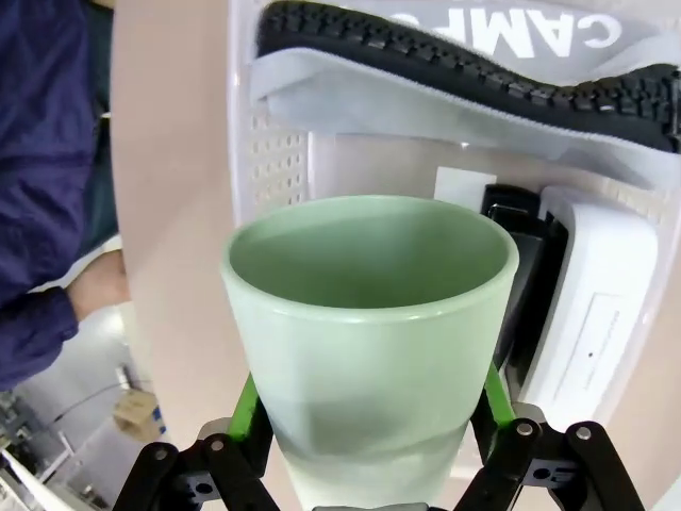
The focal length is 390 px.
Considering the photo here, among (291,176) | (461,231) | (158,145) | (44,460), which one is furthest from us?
(44,460)

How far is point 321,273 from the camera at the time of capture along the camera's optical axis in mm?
148

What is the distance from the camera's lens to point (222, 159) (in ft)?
0.855

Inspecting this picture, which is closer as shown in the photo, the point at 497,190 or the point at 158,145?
the point at 497,190

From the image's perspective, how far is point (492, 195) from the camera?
21.0cm

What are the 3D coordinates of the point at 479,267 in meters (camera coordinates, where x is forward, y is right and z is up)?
(0.117, 0.044, -0.002)

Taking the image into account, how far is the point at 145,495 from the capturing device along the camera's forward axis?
0.240 feet

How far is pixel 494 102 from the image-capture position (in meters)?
0.110

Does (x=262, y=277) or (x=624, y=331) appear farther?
(x=624, y=331)

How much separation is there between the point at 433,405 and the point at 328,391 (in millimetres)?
26

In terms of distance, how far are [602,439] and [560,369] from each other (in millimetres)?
102

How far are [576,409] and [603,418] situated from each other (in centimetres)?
12.6

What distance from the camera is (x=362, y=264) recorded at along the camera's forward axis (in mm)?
151

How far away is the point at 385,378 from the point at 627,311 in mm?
147

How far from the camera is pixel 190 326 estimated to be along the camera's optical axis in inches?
12.95

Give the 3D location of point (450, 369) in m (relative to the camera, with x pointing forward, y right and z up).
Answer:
(0.084, 0.025, -0.025)

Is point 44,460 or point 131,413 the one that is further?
point 44,460

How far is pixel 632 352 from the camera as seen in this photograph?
0.747ft

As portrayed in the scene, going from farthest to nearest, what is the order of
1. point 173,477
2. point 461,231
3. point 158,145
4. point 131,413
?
point 131,413 → point 158,145 → point 461,231 → point 173,477

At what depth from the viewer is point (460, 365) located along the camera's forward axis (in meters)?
0.086

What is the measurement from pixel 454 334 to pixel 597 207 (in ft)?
0.410

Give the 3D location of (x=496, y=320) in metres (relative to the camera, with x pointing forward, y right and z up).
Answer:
(0.088, 0.038, -0.015)

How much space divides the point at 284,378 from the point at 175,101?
0.806ft
